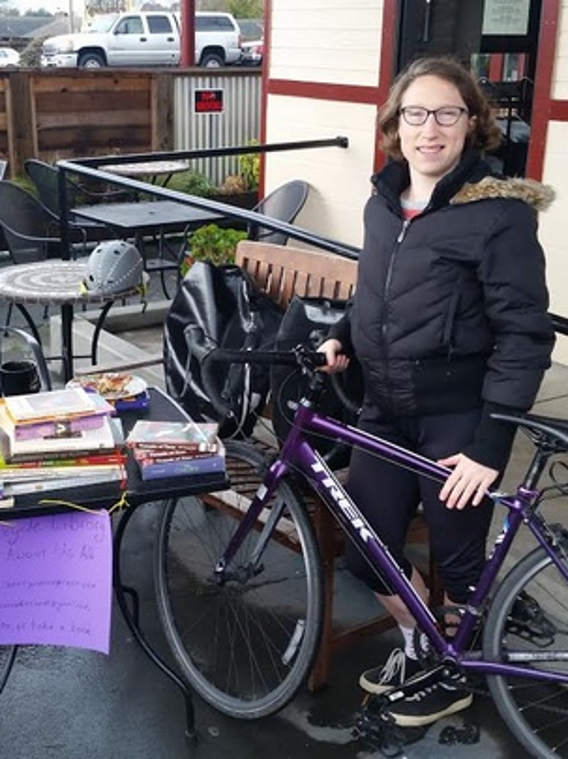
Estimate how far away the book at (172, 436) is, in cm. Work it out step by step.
Opposite edges: (127, 436), (219, 441)
Real span ≈ 21.8 cm
Span in pixels = √((219 − 127)² + (441 − 436)²) = 92 px
Focal length ≈ 1070 px
Depth = focal length × real span / span in pixels = 1070 × 21.8 / 92 = 253.5 cm
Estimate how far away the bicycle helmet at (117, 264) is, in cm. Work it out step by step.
Opposite edges: (85, 268), (143, 268)
Real span ≈ 24.6 cm
Span in pixels = 143 − 85 = 58 px
Depth = focal length × real span / span in pixels = 1070 × 24.6 / 58 = 453.8 cm
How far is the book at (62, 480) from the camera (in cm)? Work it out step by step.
Opposite edges: (4, 483), (126, 476)
Real span ≈ 26.7 cm
Span in pixels = √((126 − 4)² + (483 − 476)²) = 122 px
Depth = focal length × real span / span in pixels = 1070 × 26.7 / 122 = 234.2 cm
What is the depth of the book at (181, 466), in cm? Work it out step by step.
Opposite edges: (140, 471), (225, 463)
Real span ≈ 19.8 cm
Span in pixels = √((225 − 140)² + (471 − 463)²) = 85 px
Depth = focal length × real span / span in pixels = 1070 × 19.8 / 85 = 249.2 cm
